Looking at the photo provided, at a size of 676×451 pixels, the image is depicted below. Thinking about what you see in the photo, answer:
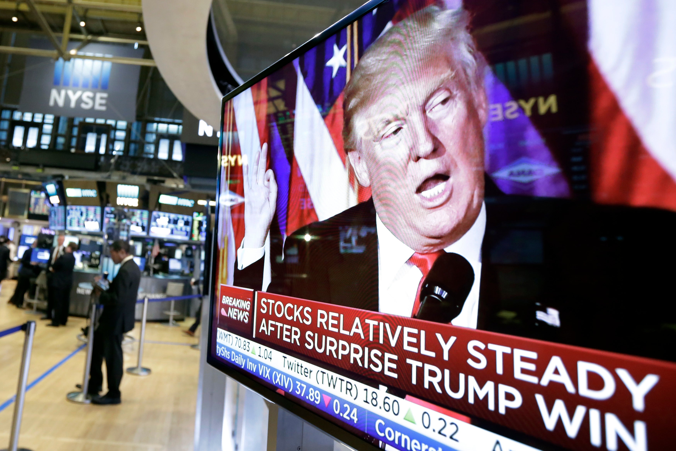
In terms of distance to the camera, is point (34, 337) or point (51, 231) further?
point (51, 231)

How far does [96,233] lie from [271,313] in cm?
998

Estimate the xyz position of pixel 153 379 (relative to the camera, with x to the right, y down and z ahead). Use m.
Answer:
(-2.29, 1.91, 5.18)

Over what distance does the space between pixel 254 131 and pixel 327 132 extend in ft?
1.57

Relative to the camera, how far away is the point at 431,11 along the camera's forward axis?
3.25 feet

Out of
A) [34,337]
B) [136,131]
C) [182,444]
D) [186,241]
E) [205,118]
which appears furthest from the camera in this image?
[136,131]

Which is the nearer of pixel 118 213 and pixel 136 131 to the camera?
pixel 118 213

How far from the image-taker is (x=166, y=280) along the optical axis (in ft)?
31.5

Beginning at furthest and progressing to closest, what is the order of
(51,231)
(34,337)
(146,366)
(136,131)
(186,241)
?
(136,131)
(51,231)
(186,241)
(34,337)
(146,366)

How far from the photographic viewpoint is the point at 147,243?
1009 centimetres

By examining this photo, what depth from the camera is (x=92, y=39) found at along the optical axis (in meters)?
11.2

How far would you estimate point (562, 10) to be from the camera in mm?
748

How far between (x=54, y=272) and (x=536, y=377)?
9246 mm

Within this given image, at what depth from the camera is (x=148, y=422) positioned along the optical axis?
389 cm

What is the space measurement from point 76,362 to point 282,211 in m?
5.67

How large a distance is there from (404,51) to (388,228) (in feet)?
1.47

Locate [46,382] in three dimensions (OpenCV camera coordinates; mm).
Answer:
(-3295, 1774, 4715)

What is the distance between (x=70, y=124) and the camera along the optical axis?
17078 mm

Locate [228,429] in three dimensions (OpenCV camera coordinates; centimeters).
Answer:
(-79, 147, 301)

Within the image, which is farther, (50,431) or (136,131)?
(136,131)

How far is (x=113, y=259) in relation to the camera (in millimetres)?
4613

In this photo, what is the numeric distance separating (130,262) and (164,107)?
13.7 m

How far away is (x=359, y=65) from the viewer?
46.9 inches
